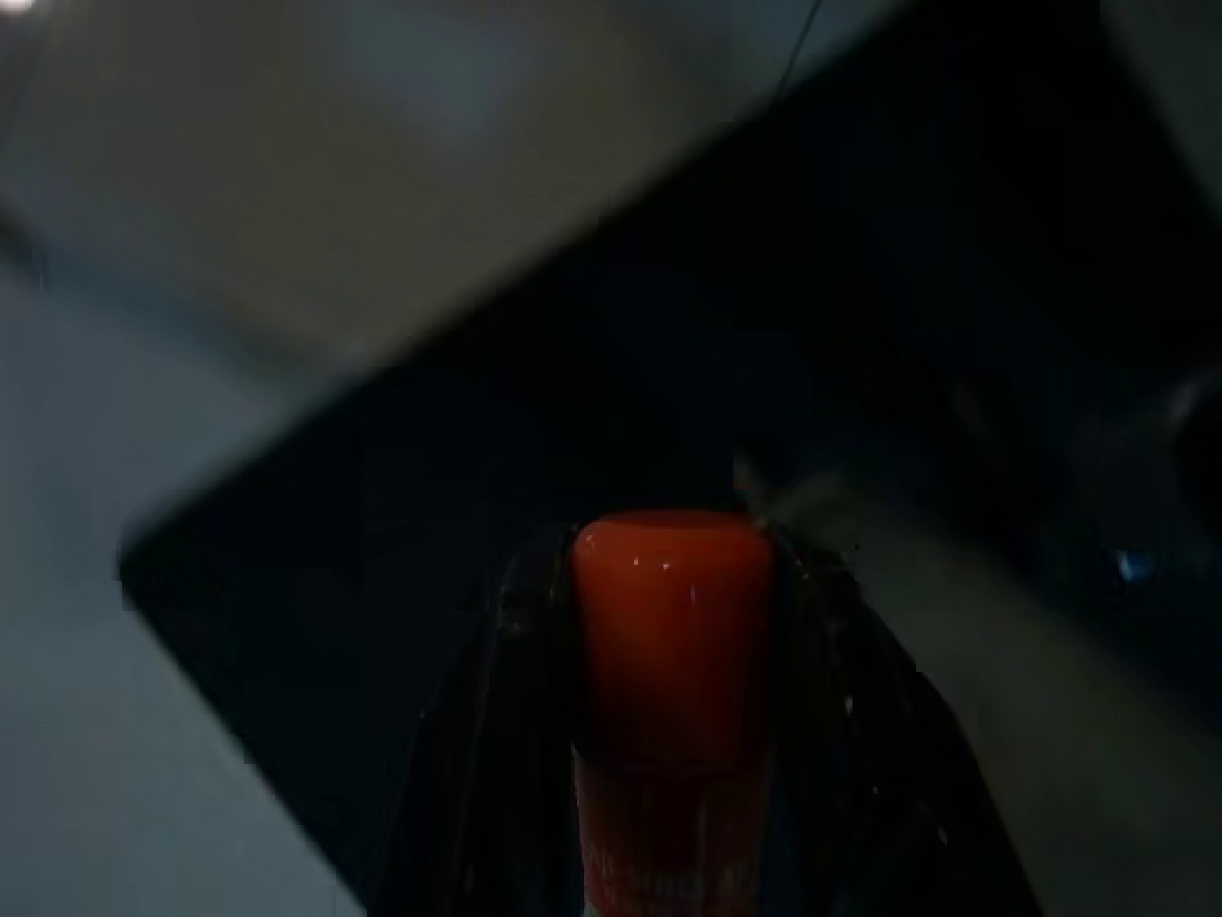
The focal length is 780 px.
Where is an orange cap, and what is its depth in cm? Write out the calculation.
Pixel: (673, 583)
Edge pixels: (587, 641), (766, 641)
Size in pixels = 766 - 587 = 179 px
Physical size ≈ 2.1 cm
Distance = focal length × physical size / size in pixels = 780 × 2.1 / 179 = 9.2 cm
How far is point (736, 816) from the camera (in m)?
0.094
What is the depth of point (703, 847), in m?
0.093
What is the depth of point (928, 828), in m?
0.064
